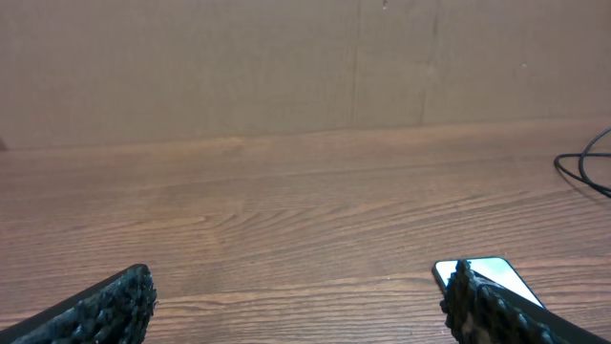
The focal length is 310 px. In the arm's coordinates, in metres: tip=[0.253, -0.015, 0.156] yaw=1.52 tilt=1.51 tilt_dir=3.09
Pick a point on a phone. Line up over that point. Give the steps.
Phone: pixel (493, 268)
Where the gripper would land: below the picture
Offset right in the picture ≈ 0.182 m
Offset up in the picture ≈ 0.147 m
Picture right, in the arm's axes = (cos(yaw), sin(yaw)) = (cos(1.52), sin(1.52)) = (0.051, 0.999)
Picture up, in the arm's axes = (-sin(yaw), cos(yaw)) = (-0.999, 0.051)
Move = offset right * picture right + offset up * picture up = 0.182 * (0.051, 0.999) + 0.147 * (-0.999, 0.051) = (-0.138, 0.189) m
Goal = tip + move = (0.253, -0.015) + (-0.138, 0.189) = (0.115, 0.174) m
Length of the move = sqrt((-0.138)^2 + 0.189^2) = 0.234 m
Lined up before the move (within 0.02 m)? 0.234 >= 0.02, so no
